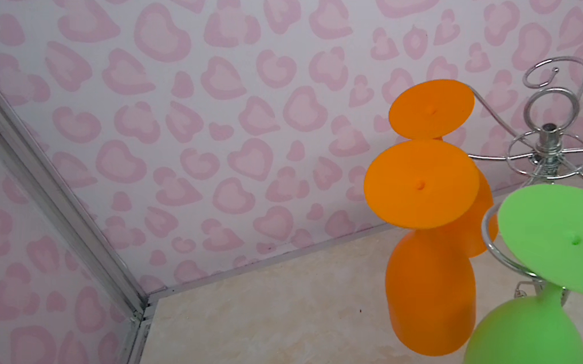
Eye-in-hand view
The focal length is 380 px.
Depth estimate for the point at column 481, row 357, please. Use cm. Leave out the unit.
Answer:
24.4
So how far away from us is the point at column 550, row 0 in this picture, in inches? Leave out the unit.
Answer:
21.3
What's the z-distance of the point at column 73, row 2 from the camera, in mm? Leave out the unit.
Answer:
558
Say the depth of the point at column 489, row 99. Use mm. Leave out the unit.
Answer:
622
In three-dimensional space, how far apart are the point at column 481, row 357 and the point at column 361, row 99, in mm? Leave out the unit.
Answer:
449
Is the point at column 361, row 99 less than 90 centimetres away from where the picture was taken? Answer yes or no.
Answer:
yes
